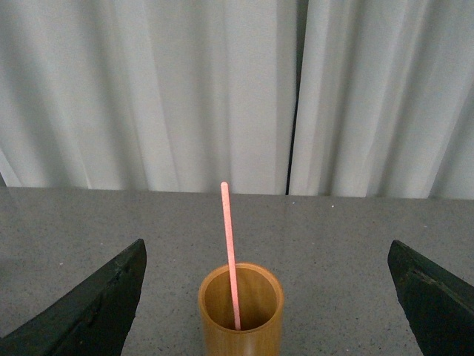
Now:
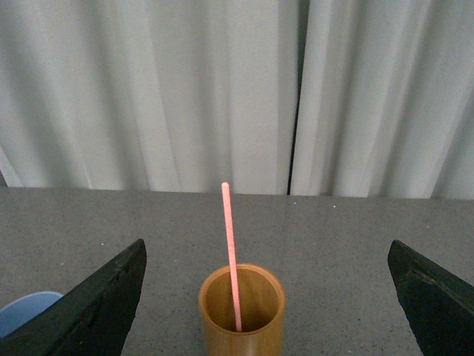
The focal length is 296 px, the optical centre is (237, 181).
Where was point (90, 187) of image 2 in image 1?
[89, 187]
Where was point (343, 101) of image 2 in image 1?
[341, 101]
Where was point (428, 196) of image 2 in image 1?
[426, 196]
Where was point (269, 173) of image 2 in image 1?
[267, 173]
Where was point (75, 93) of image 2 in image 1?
[75, 93]
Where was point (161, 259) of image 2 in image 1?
[160, 258]
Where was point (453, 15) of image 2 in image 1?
[450, 17]
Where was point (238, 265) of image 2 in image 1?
[236, 264]
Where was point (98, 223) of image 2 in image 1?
[97, 223]
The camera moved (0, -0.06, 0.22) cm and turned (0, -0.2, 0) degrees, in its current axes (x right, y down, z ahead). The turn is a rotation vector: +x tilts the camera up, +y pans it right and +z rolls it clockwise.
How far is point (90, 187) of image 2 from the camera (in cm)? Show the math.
In image 1: (89, 187)
Lens distortion: small
Without the rotation = (89, 187) rotated by (0, 0.2, 0) degrees = (90, 187)
Disparity in x = 90 - 90 = 0 px, too small to triangulate
Estimated depth ≈ 68.8 cm
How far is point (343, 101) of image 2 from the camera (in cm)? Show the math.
In image 1: (341, 101)
Lens distortion: small
Without the rotation = (341, 101) rotated by (0, 0.2, 0) degrees = (342, 101)
Disparity in x = 342 - 343 = -1 px, too small to triangulate
Estimated depth ≈ 58.2 cm
